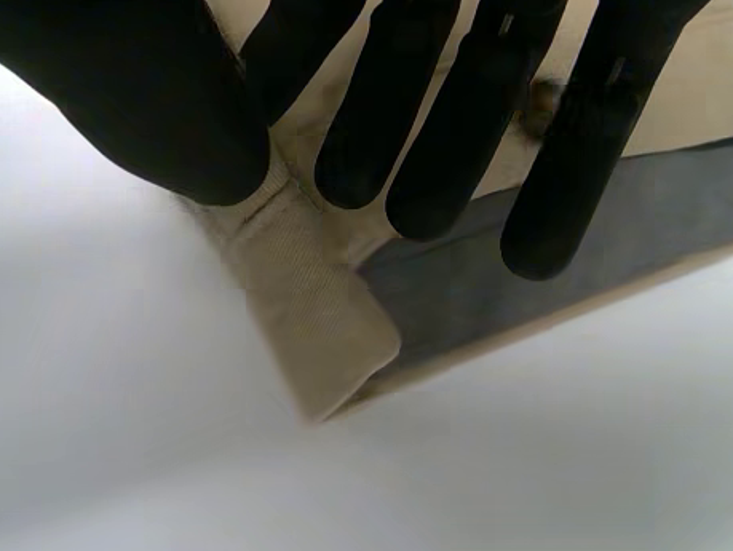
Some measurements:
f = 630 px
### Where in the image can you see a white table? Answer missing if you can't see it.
(x=554, y=521)

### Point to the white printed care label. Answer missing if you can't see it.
missing

